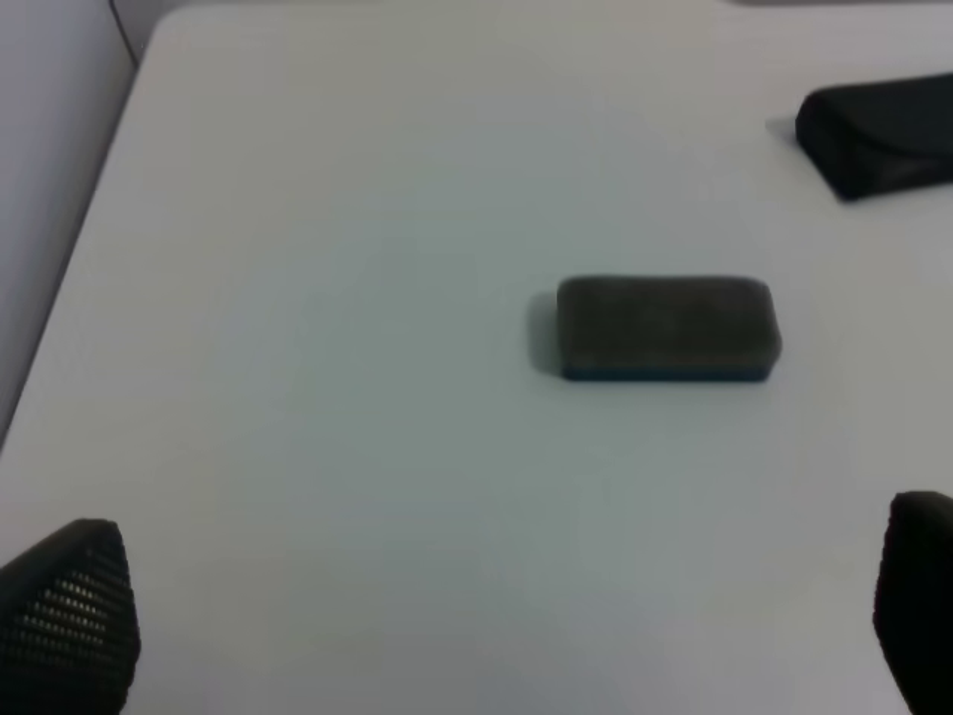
How far does the eraser lie from the point of view of this shot? No need to be exact. Say it as you would aloud. Answer: Forty-six centimetres
Is the eraser right of the gripper or left of it? Answer: Right
